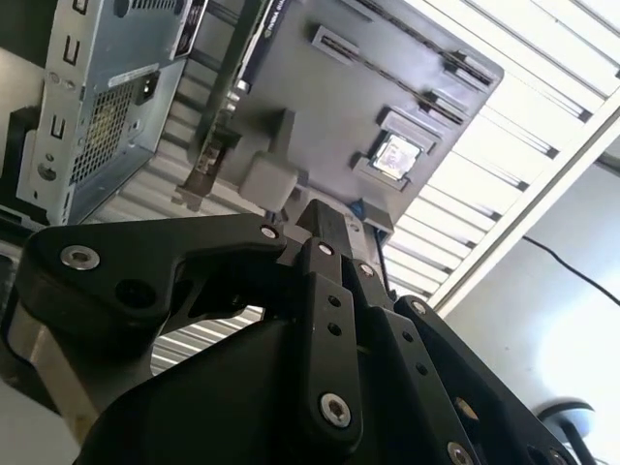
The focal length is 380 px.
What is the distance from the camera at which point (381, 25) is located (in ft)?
0.985

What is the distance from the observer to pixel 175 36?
0.261 meters

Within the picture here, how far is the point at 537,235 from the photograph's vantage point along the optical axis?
45.70 inches

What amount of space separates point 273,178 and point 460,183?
23.2 centimetres

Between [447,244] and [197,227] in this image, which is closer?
[197,227]

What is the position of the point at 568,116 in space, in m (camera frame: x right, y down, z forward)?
(0.236, -0.105, 0.345)

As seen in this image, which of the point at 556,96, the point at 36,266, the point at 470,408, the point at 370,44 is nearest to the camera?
the point at 36,266

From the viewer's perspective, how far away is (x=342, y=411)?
0.063m

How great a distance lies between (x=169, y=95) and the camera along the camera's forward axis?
1.090ft

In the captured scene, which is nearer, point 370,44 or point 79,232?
point 79,232

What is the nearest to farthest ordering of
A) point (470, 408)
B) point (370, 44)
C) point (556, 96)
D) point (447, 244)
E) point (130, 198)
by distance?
point (470, 408), point (370, 44), point (556, 96), point (130, 198), point (447, 244)

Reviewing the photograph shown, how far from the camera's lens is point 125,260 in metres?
0.076

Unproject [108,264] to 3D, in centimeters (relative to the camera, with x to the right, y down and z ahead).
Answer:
(-3.8, 0.6, 7.3)

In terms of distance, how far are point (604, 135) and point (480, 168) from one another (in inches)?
4.48

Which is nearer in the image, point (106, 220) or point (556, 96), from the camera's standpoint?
point (556, 96)

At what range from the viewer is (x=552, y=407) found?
1.796m

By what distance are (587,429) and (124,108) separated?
252.9cm

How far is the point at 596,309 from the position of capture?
4.803 ft

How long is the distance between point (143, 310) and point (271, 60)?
0.293m

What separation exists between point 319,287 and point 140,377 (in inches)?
1.69

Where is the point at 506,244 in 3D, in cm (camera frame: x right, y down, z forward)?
(21.5, 1.4, 41.6)

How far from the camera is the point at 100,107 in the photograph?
232mm
